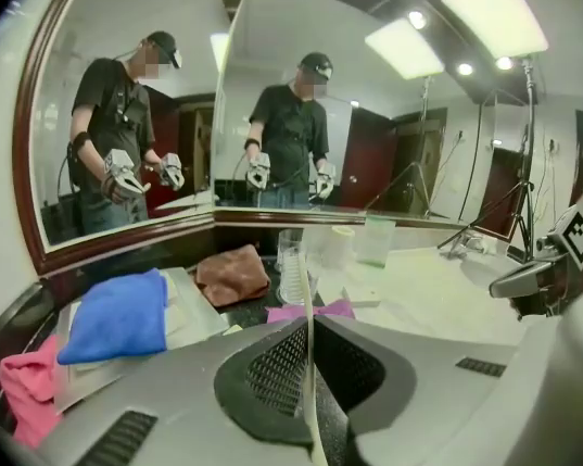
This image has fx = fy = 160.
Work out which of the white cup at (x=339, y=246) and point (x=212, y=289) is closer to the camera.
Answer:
point (x=212, y=289)
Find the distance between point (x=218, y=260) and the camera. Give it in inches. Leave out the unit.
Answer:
14.5
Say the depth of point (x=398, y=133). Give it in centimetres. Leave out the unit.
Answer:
167.0
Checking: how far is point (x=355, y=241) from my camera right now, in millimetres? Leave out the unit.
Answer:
484
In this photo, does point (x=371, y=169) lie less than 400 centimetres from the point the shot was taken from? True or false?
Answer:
True.
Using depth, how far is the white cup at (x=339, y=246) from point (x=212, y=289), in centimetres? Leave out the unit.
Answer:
31.4
